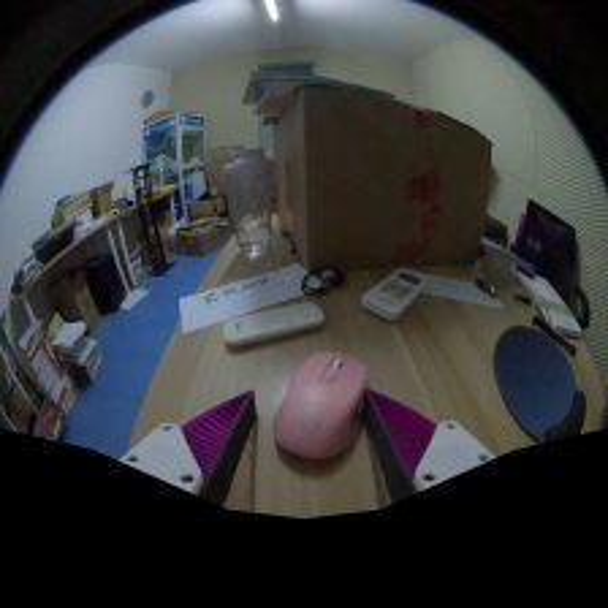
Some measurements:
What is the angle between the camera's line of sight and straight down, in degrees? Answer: 55
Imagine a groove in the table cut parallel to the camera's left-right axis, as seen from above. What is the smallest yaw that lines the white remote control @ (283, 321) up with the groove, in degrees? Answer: 15
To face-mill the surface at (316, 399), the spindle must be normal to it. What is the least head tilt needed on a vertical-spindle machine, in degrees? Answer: 7
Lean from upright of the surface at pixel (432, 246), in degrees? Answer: 2
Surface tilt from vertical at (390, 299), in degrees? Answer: 89
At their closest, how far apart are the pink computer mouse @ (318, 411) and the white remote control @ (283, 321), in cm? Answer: 8.5
